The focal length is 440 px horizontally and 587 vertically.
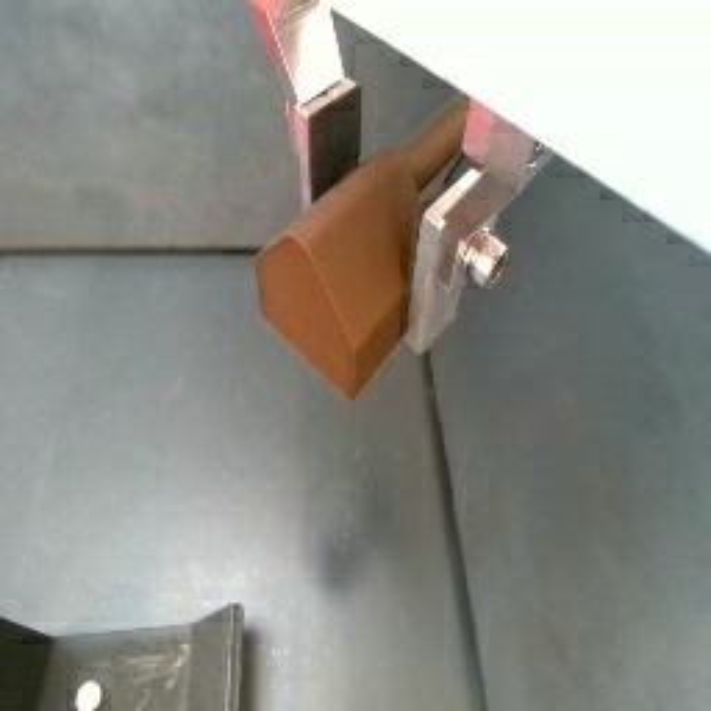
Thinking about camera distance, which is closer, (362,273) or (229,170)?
(362,273)

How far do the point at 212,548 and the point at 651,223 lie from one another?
0.899 ft

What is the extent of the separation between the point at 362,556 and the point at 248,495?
74mm

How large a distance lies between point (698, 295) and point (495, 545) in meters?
0.13

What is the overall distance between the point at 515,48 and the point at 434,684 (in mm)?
229

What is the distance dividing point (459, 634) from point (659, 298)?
6.55 inches

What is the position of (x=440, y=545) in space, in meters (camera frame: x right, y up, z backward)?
(0.055, -0.084, -0.258)

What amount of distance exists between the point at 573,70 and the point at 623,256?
0.20 meters

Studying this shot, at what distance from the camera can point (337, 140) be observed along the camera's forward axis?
142 mm

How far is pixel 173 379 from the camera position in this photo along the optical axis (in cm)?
29.8

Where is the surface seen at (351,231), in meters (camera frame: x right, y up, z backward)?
(0.001, 0.027, -0.122)

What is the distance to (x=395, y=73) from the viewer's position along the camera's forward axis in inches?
12.63

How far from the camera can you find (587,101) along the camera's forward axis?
6.5 centimetres

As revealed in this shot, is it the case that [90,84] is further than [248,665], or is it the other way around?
[90,84]

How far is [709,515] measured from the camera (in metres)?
0.18

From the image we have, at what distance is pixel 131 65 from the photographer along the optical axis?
0.31m

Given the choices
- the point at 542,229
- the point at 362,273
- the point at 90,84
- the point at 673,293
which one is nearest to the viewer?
the point at 362,273

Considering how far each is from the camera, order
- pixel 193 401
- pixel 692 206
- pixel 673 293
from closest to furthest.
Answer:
pixel 692 206, pixel 673 293, pixel 193 401

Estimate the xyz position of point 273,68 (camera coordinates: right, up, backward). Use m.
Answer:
(-0.054, 0.159, -0.316)

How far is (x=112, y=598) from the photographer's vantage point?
23.7 centimetres

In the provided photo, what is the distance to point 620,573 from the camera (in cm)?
19.2

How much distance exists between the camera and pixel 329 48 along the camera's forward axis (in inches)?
5.25

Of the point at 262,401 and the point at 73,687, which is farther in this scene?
the point at 262,401
